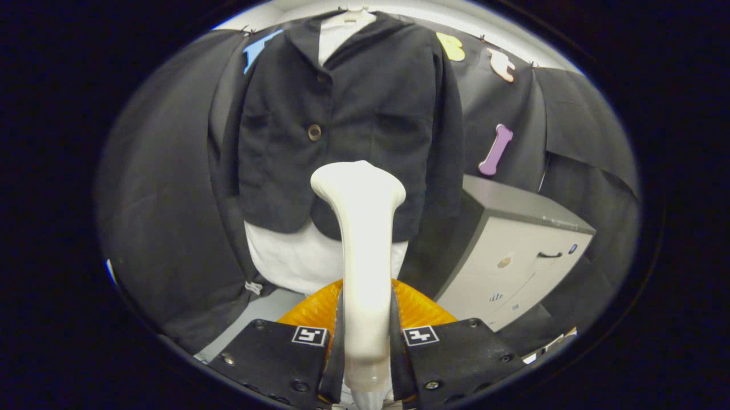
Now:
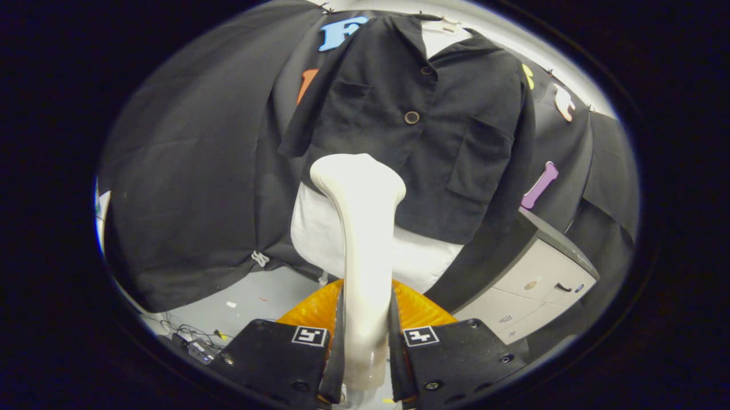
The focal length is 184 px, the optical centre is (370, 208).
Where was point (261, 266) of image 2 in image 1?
[257, 294]
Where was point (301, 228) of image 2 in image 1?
[260, 259]
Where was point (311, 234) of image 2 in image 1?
[269, 263]
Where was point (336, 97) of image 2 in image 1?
[246, 131]
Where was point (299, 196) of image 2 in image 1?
[247, 232]
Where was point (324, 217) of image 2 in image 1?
[271, 247]
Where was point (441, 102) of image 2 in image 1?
[341, 106]
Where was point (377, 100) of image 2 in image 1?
[280, 124]
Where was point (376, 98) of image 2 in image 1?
[279, 122]
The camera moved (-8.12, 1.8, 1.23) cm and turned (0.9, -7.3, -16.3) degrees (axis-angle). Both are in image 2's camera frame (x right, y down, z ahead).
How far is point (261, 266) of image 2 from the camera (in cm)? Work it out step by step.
Same point in image 1: (257, 294)
Lens distortion: too large to triangulate
Depth by eye ≈ 112.0 cm
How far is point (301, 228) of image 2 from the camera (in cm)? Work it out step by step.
Same point in image 1: (260, 259)
Lens distortion: too large to triangulate
Depth by eye ≈ 33.4 cm
